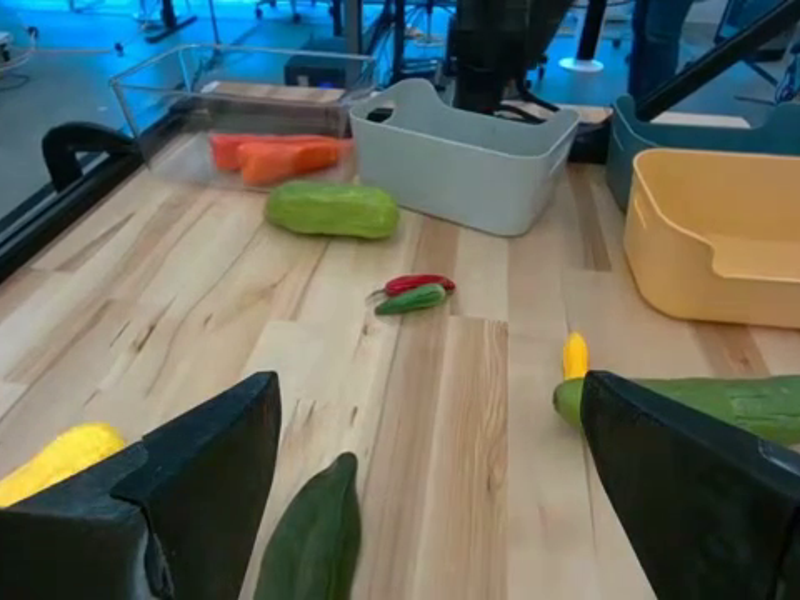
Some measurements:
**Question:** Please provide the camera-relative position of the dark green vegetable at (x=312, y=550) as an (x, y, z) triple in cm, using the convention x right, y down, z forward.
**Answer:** (-3.1, 10.9, 24.0)

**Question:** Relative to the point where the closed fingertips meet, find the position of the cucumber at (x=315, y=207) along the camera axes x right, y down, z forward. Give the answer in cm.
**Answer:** (-6.7, -10.4, 35.8)

